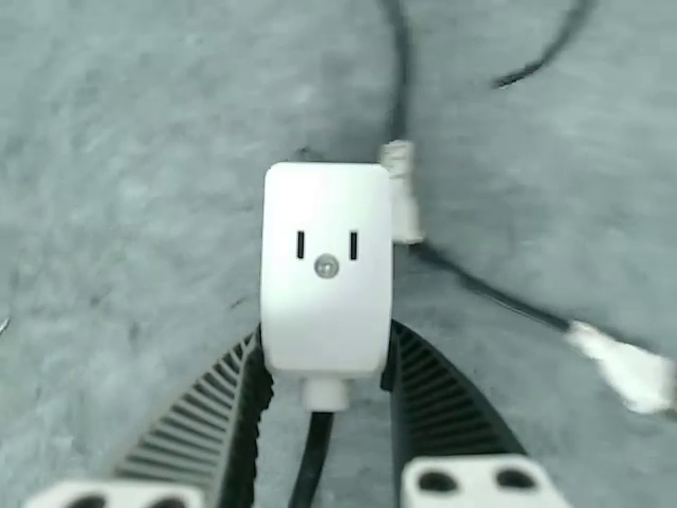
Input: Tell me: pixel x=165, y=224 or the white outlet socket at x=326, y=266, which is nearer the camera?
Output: white outlet socket at x=326, y=266
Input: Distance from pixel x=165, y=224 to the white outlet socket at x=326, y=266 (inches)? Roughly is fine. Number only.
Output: 3
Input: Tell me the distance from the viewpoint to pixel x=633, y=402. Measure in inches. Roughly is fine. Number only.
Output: 7
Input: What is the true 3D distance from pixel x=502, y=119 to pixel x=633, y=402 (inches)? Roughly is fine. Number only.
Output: 5
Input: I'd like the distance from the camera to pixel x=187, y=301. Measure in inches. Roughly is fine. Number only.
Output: 7
